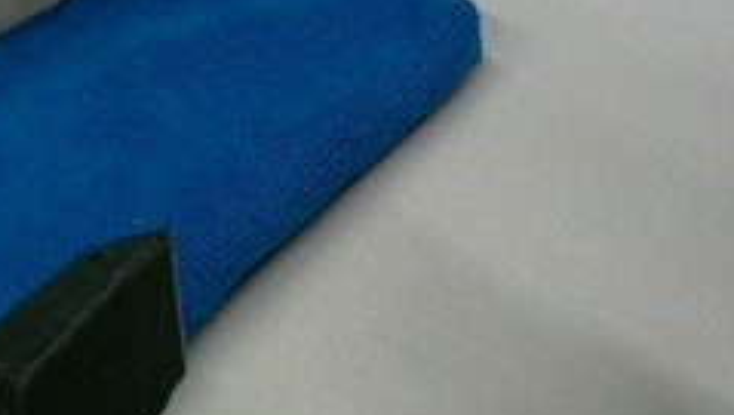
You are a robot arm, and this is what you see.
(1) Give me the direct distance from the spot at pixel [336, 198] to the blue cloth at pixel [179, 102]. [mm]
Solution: 59 millimetres
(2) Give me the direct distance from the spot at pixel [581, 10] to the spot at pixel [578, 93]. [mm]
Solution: 33 millimetres
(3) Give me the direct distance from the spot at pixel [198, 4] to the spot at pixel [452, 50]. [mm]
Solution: 96 millimetres
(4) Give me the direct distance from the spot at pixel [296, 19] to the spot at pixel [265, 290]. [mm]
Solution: 85 millimetres
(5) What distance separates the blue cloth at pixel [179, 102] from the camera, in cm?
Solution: 20.1 centimetres
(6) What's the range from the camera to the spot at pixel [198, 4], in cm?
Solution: 22.8 centimetres
